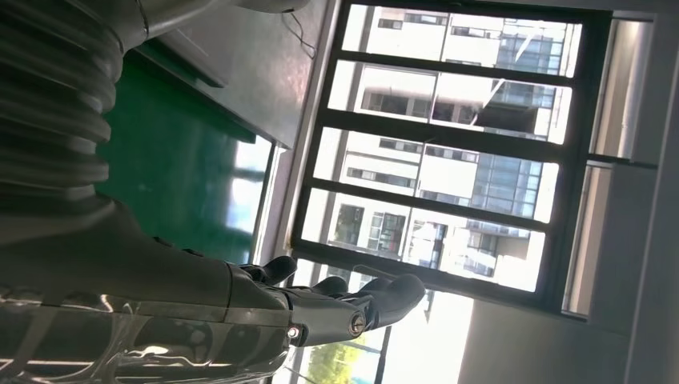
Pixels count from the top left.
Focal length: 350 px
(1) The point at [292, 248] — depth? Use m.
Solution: Around 2.275 m
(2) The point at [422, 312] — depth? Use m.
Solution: Around 2.103 m
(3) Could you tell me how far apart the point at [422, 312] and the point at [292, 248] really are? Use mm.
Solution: Around 909 mm
